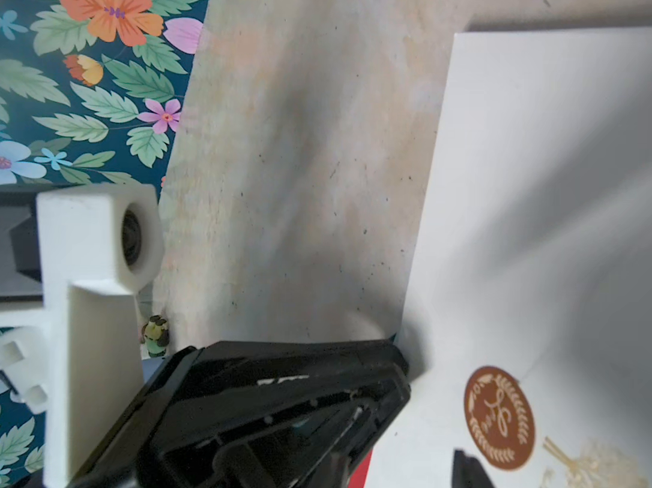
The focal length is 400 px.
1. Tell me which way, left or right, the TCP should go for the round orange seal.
right
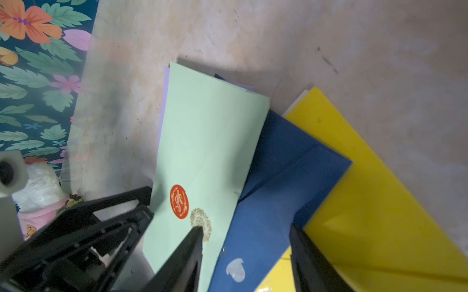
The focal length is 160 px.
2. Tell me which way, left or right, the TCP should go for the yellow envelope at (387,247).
right
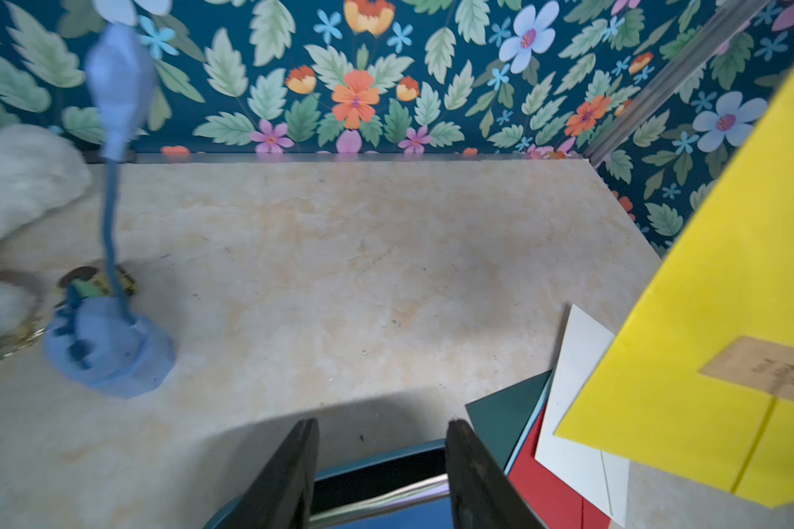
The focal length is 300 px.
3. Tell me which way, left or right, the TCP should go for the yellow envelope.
right
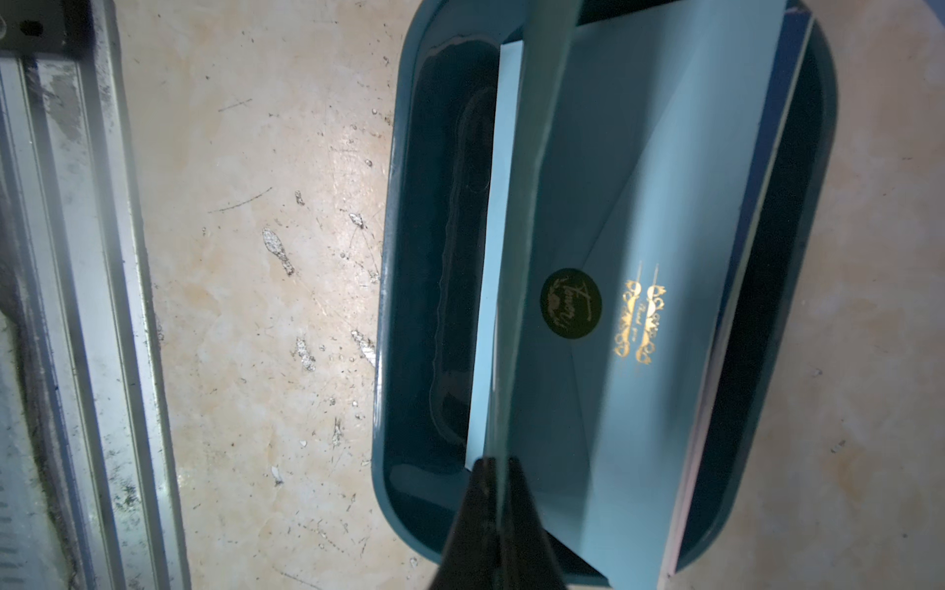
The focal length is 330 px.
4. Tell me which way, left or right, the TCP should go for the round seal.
right
